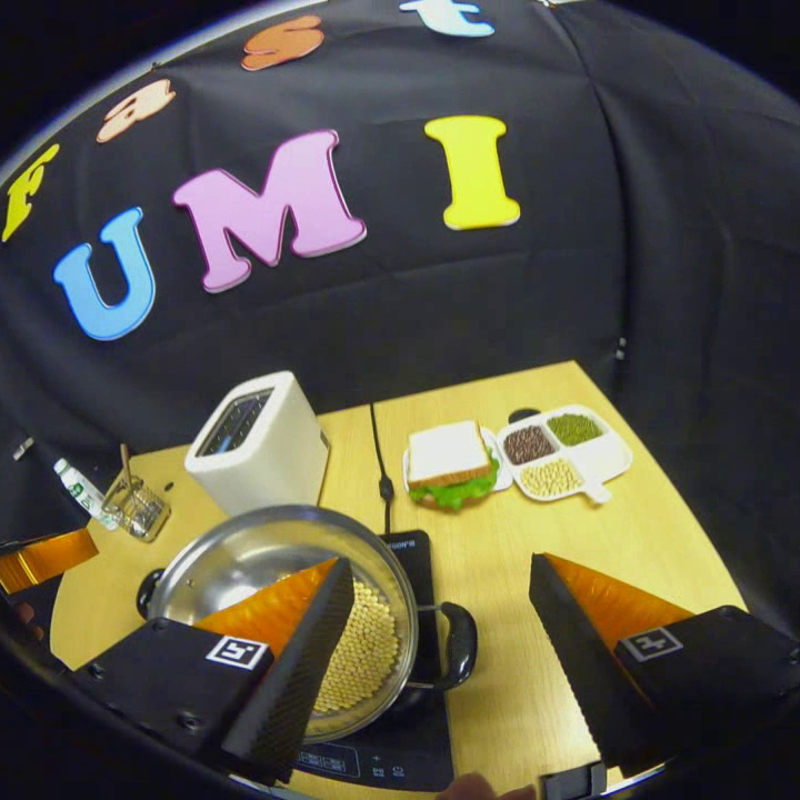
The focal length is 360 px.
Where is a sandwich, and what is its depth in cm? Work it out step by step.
Position in the image: (451, 473)
Opposite edges: (407, 478), (492, 456)
Apparent size = √((492 − 407)² + (478 − 456)²) = 88 px
Physical size ≈ 10.5 cm
Distance from the camera = focal length × physical size ÷ apparent size = 360 × 10.5 ÷ 88 = 43.0 cm
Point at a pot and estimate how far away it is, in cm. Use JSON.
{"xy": [279, 540], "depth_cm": 30.7}
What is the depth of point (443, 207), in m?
0.62
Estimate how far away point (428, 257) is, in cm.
67.5
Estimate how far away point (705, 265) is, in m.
0.55
